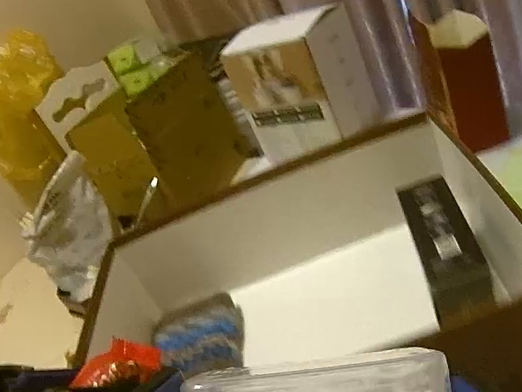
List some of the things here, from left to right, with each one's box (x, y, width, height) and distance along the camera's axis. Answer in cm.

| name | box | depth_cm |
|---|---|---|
| silver plastic bag | [21, 151, 91, 152] | 115.5 |
| red plastic packet | [69, 338, 92, 51] | 22.0 |
| grey blue cloth bundle | [151, 293, 93, 85] | 45.4 |
| white brown box | [221, 4, 158, 160] | 58.0 |
| small black box | [397, 176, 98, 150] | 32.4 |
| brown open carton | [410, 10, 100, 142] | 48.6 |

